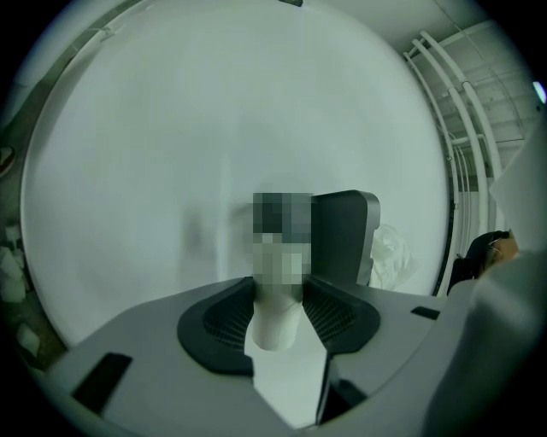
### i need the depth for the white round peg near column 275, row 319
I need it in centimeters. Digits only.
8

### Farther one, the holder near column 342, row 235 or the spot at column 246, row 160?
spot at column 246, row 160

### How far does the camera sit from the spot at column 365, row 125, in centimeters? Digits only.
20

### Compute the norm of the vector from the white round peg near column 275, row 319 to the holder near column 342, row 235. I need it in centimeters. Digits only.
9

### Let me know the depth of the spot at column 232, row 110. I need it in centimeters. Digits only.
13

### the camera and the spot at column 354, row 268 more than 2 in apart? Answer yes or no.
Yes

